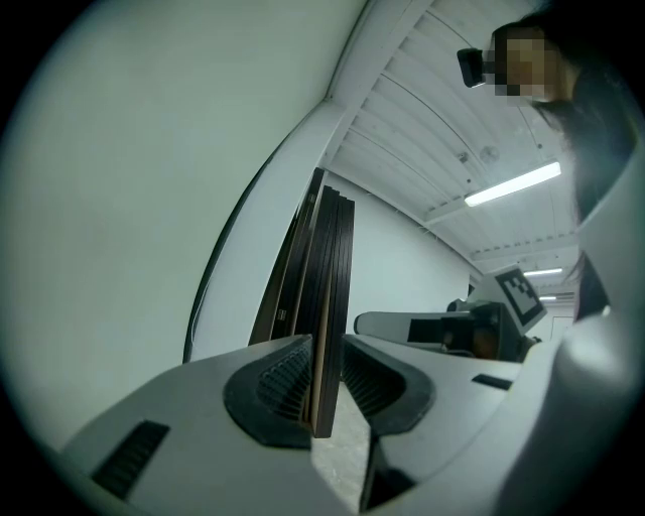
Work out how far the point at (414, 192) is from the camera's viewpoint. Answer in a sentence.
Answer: The range from the camera to the point at (414, 192) is 2.02 metres.
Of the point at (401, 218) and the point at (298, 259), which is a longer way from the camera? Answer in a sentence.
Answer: Given the point at (401, 218) and the point at (298, 259), the farther one from the lens is the point at (401, 218).
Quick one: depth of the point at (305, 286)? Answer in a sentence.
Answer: In this image, the depth of the point at (305, 286) is roughly 0.90 metres.
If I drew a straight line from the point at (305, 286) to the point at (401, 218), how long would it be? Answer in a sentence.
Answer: The Euclidean distance from the point at (305, 286) to the point at (401, 218) measures 2.31 metres.
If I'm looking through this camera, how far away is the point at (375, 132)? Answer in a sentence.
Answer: From the viewpoint of this photo, the point at (375, 132) is 1.36 metres away.
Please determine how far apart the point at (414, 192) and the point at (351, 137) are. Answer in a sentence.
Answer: The distance separating the point at (414, 192) and the point at (351, 137) is roughly 1.26 metres.
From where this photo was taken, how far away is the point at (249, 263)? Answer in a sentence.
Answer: The camera's distance to the point at (249, 263) comes out to 0.66 metres.
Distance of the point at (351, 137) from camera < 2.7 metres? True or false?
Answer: True
